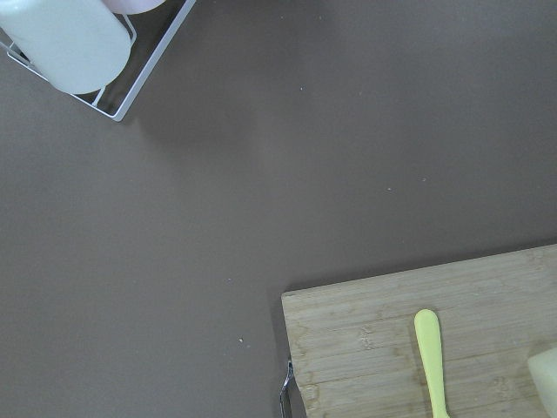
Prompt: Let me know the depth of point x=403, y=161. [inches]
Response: 15.7

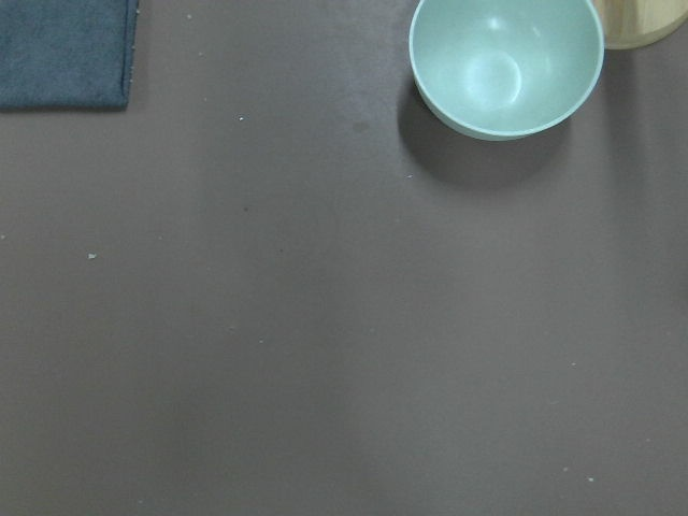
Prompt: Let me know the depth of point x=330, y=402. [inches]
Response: 14.6

